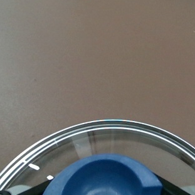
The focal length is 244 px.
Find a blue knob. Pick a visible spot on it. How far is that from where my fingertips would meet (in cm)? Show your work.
Where the fingertips would meet: at (111, 167), depth ≈ 16.4 cm
Blue knob: at (101, 189), depth ≈ 12.3 cm
Ahead = object depth - fingertip depth = 12.3 - 16.4 = -4.1 cm
Right of the fingertips ≈ -0.3 cm
Down from the fingertips ≈ -0.5 cm
Distance = sqrt(ahead^2 + right^2 + down^2) = sqrt((-4.1)^2 + (-0.3)^2 + (-0.5)^2) = 4.1 cm
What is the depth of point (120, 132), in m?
0.204
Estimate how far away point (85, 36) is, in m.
0.326
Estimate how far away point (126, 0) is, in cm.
40.4
